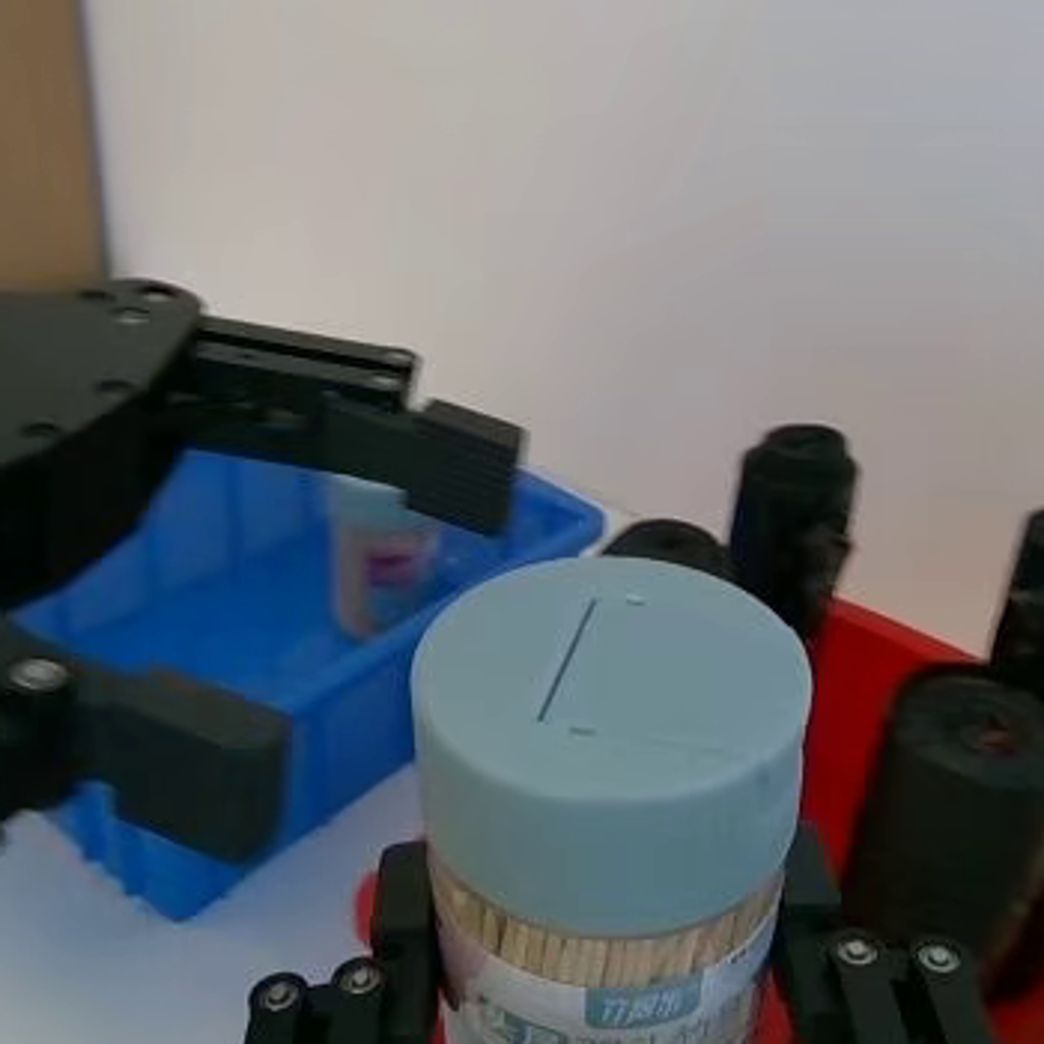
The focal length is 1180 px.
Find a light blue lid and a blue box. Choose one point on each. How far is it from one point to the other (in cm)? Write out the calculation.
Light blue lid: at (609, 705), depth ≈ 12.7 cm
Blue box: at (210, 592), depth ≈ 54.7 cm
Difference across the image ≈ 17.4 cm
Depth difference = 54.7 - 12.7 = 42.0 cm
Total distance = √(difference across the image² + depth difference²) = √(17.4² + 42.0²) = 45.5 cm
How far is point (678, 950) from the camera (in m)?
0.126
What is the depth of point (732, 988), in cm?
13.7
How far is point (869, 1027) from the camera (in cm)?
12.8
